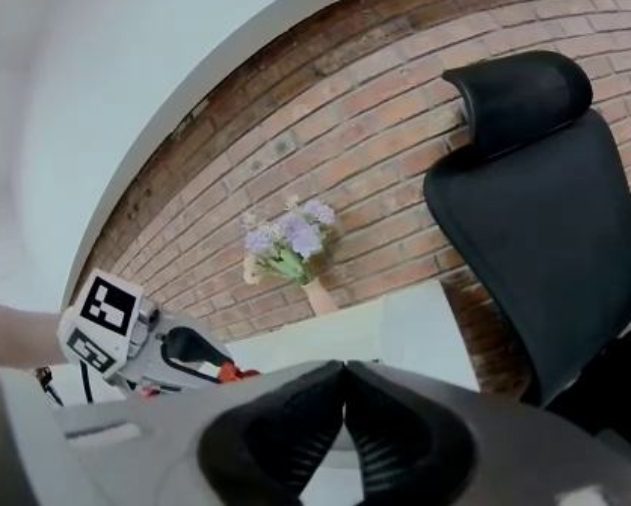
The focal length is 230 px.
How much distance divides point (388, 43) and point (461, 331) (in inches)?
29.13

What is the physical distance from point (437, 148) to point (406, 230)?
0.643 feet

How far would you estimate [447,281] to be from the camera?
1.646 ft

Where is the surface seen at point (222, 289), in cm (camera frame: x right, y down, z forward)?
(-31.4, 12.2, 75.3)

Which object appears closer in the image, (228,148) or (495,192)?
(495,192)

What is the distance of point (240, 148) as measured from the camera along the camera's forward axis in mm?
570

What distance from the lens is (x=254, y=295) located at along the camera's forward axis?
2.344ft

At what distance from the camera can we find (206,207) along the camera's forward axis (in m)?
0.67

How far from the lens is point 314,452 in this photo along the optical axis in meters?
0.09

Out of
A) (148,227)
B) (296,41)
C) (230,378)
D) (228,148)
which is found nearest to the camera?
(230,378)

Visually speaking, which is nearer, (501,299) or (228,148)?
(501,299)

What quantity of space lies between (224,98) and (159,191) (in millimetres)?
399

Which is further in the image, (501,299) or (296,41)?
(296,41)

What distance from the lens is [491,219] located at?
280 millimetres

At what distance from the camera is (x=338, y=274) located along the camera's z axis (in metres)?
0.59

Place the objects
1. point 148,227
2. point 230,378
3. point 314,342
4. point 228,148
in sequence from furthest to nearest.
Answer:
point 148,227 > point 228,148 > point 314,342 > point 230,378

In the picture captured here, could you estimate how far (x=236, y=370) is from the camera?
10.65 inches

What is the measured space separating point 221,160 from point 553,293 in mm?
805

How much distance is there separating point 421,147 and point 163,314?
546mm

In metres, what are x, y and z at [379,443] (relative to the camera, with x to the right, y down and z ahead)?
(0.024, 0.080, 0.077)

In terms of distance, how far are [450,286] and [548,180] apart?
0.33 m

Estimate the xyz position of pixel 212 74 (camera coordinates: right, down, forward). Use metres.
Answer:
(-0.256, -0.414, 0.440)

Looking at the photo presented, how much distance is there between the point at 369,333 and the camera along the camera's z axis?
332mm
